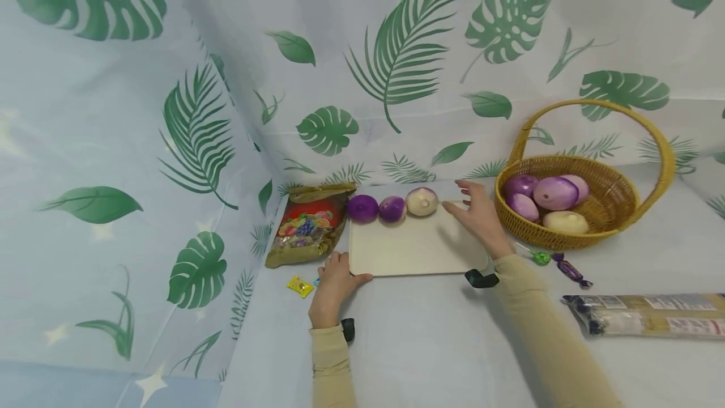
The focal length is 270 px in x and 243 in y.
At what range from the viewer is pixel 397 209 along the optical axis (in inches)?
26.22

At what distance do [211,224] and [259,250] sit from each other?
9.24 inches

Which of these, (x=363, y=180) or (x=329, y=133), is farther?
(x=363, y=180)

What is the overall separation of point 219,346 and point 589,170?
2.917ft

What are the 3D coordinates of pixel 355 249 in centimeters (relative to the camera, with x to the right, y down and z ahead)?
(0.9, 12.3, 66.5)

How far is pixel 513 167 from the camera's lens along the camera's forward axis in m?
0.659

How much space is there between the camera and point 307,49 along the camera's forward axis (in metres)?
0.492

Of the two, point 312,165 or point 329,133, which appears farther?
point 312,165

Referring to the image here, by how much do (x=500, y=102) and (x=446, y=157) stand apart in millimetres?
189

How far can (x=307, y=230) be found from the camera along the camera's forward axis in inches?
26.10

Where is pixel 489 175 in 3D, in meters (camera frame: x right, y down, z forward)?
(0.371, -0.087, 0.735)

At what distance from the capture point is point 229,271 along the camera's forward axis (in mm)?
547

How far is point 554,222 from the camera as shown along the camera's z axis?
55.2 centimetres

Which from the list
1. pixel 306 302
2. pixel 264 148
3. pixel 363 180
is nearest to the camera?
pixel 306 302

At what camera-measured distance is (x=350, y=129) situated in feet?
2.139

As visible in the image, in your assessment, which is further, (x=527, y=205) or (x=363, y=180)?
(x=363, y=180)

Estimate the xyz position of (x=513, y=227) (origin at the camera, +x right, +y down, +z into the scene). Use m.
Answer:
(0.355, 0.056, 0.599)

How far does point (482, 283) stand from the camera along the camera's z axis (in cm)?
47.9

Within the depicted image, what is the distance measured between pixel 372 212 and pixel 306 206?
0.597 ft

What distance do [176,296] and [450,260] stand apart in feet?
1.687

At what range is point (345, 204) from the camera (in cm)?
72.8

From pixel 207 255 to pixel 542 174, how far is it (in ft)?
2.589

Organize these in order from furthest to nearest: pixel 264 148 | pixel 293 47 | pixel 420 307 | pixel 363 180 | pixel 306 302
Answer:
pixel 363 180 → pixel 264 148 → pixel 306 302 → pixel 420 307 → pixel 293 47
